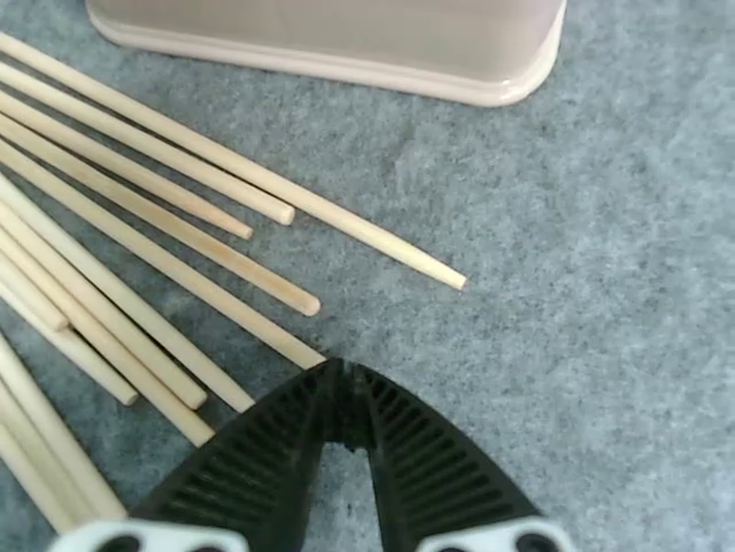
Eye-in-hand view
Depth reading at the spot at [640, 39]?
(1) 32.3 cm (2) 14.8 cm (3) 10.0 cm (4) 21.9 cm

(2) 14.8 cm

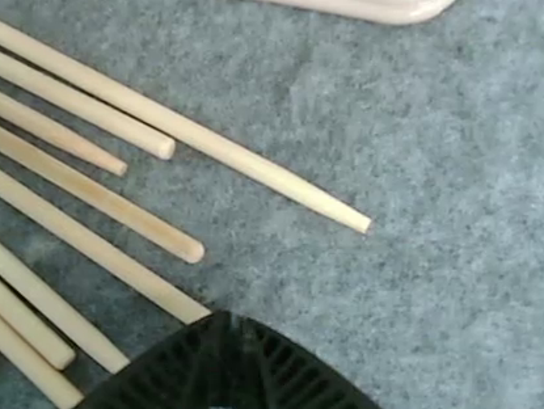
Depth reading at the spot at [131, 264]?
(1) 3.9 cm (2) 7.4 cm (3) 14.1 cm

(3) 14.1 cm

